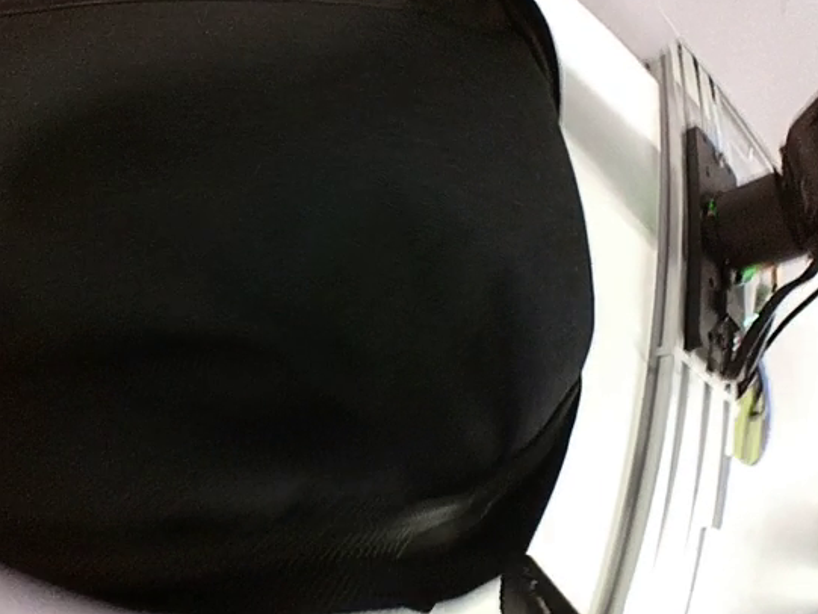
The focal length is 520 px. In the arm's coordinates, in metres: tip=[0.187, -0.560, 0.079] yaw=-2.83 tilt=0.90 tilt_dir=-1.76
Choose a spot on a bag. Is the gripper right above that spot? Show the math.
Bag: at (130, 396)
Spot straight below the gripper: (302, 544)
Error right in the image ≈ -0.051 m
Error up in the image ≈ 0.036 m
Image right, in the arm's axes = (cos(yaw), sin(yaw)) = (cos(-2.83), sin(-2.83)) = (-0.952, -0.307)
Image up, in the arm's axes = (-sin(yaw), cos(yaw)) = (0.307, -0.952)
Move = error right × image right + error up × image up = -0.051 × (-0.952, -0.307) + 0.036 × (0.307, -0.952) = (0.060, -0.019) m
Goal = tip + move = (0.187, -0.560) + (0.060, -0.019) = (0.247, -0.579) m
Length of the move = √(0.060² + (-0.019)²) = 0.063 m
Lined up (within 0.02 m)? 0.063 ≥ 0.02, so no
